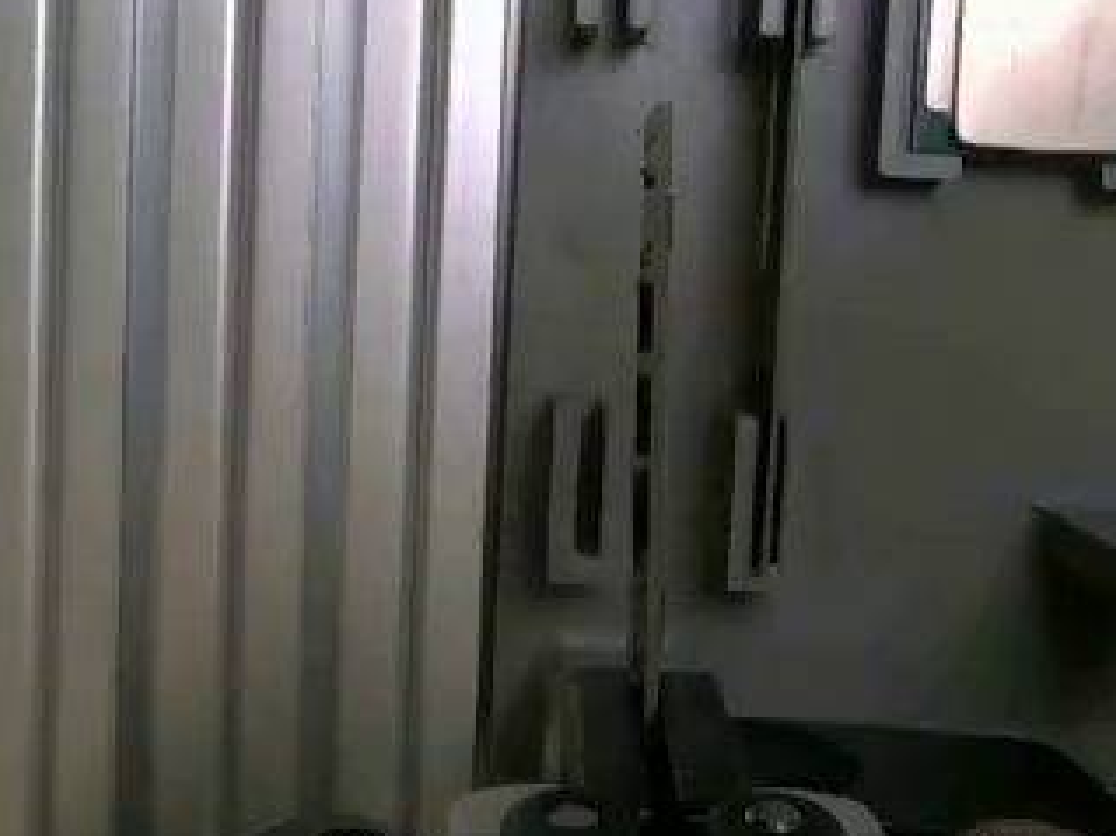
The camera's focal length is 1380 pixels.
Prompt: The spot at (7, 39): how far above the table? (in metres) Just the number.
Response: 0.000

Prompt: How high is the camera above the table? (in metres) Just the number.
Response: 0.299

